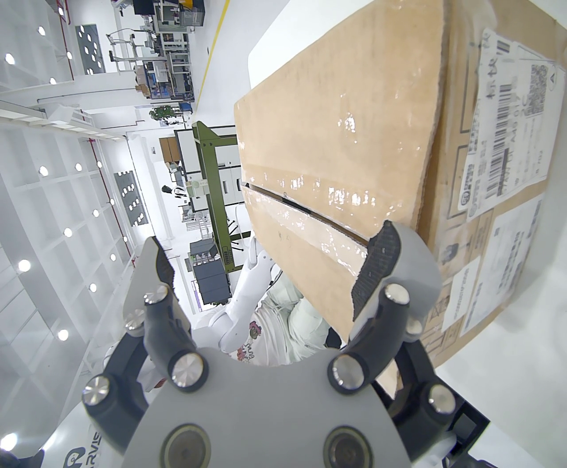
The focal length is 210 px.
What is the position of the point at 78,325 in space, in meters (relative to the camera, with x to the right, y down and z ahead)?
(-4.265, 2.162, 4.342)

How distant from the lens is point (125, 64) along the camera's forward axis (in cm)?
494.4

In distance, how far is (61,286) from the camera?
4.251 meters

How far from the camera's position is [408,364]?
0.069 m

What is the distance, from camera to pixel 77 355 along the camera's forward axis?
162.72 inches

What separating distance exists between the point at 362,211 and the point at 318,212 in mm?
50

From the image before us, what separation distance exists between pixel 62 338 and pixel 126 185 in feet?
14.316

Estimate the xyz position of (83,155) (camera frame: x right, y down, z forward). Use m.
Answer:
(-5.562, -2.067, 5.902)

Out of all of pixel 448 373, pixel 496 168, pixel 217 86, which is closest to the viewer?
pixel 496 168

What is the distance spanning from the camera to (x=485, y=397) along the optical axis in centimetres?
22.3

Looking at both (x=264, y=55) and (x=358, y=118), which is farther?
(x=264, y=55)

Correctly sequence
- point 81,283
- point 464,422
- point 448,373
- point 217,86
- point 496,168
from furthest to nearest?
point 81,283, point 217,86, point 464,422, point 448,373, point 496,168

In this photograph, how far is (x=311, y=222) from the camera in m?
0.182

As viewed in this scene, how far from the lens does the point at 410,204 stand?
9.2 centimetres

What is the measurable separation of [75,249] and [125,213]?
6.435ft

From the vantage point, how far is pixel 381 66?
0.280 feet

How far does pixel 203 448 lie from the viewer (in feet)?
0.137

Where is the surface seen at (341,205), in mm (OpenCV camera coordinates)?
(43, -13, 134)

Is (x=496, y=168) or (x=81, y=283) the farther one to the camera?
(x=81, y=283)

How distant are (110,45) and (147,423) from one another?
7.577 meters

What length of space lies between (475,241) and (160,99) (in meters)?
7.100

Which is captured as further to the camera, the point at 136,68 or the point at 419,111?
the point at 136,68

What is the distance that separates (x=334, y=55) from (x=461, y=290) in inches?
6.18
